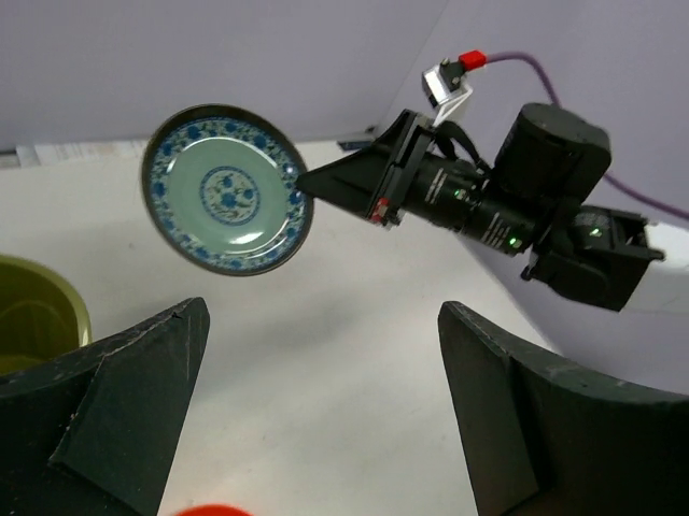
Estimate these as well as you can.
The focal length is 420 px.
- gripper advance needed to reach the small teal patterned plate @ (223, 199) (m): 0.189
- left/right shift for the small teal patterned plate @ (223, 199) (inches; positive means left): 3.7
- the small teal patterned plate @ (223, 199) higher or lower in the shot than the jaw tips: higher
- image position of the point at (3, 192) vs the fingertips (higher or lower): higher
